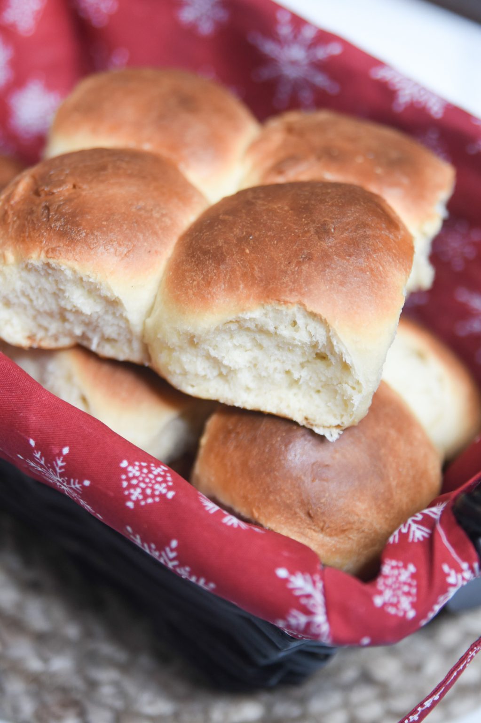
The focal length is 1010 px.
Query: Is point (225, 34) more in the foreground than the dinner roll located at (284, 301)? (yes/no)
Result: No.
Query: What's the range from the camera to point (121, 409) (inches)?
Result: 10.8 in.
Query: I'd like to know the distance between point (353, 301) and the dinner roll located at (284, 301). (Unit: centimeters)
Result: 1.7 cm.
